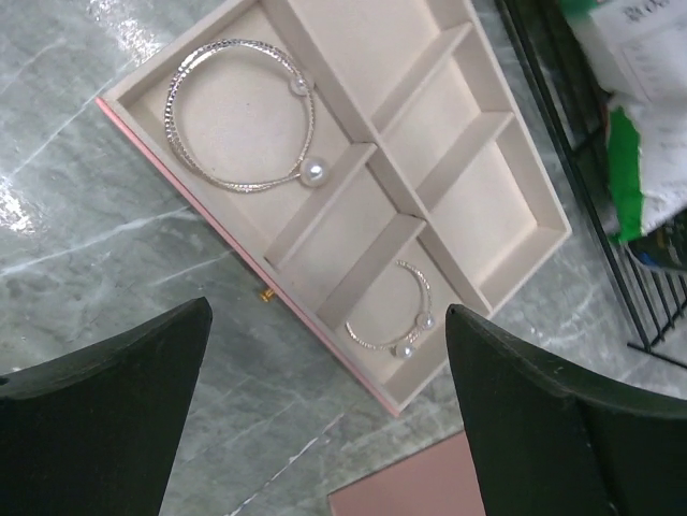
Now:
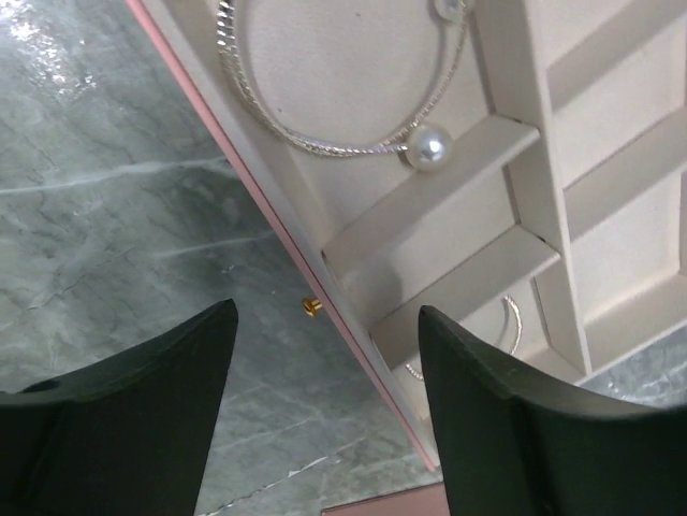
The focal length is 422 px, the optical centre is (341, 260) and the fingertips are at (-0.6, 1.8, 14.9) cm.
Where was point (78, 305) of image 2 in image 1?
[101, 333]
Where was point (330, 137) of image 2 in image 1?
[249, 179]
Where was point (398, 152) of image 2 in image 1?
[296, 178]
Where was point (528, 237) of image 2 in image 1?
[406, 217]
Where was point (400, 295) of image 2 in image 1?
[333, 279]
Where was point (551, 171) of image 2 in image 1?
[393, 166]
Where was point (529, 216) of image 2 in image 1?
[402, 204]
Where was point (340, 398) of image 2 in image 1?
[313, 379]
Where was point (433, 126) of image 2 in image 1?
[314, 158]
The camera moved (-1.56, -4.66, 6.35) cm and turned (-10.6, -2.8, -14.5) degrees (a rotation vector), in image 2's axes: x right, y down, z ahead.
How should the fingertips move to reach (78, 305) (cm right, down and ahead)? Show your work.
Match in image 1: (101, 333)
Lens distortion: small
With the camera's turn undone = (101, 333) rotated by (10.6, 2.8, 14.5) degrees = (127, 196)
Shift in y = 196 − 305 = -109 px
Pixels from centre = 196 − 260 = -64 px
Depth = (focal length × move down − pixels from centre × move ahead) ÷ shift = (422 × (-4.66) − (-64) × 6.35) ÷ (-109) = (-1966.52 − (-406.4)) ÷ (-109) = -1560.12 ÷ (-109) = 14.3 cm
Right of the camera = (x − centre x) × depth ÷ focal length = (78 − 341) × 14.3 ÷ 422 = -8.9 cm
Down from the camera = (y − centre y) × depth ÷ focal length = (305 − 260) × 14.3 ÷ 422 = 1.5 cm
From the fingertips = (right, down, depth) − fingertips = (-8.9, 1.5, 14.3) − (-0.6, 1.8, 14.9) = (-8.3, -0.3, -0.6) cm
Is that point where the fingertips would close? no
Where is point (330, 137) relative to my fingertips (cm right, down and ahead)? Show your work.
Match in image 1: (249, 179)
Lens distortion: small
With the camera's turn undone = (249, 179) rotated by (10.6, 2.8, 14.5) degrees = (300, 76)
Shift in y = 76 − 137 = -61 px
Pixels from centre = 76 − 260 = -184 px
Depth = (focal length × move down − pixels from centre × move ahead) ÷ shift = (422 × (-4.66) − (-184) × 6.35) ÷ (-61) = (-1966.52 − (-1168.4)) ÷ (-61) = -798.12 ÷ (-61) = 13.1 cm
Right of the camera = (x − centre x) × depth ÷ focal length = (330 − 341) × 13.1 ÷ 422 = -0.3 cm
Down from the camera = (y − centre y) × depth ÷ focal length = (137 − 260) × 13.1 ÷ 422 = -3.8 cm
From the fingertips = (right, down, depth) − fingertips = (-0.3, -3.8, 13.1) − (-0.6, 1.8, 14.9) = (0.3, -5.6, -1.8) cm
Is that point where the fingertips would close? no
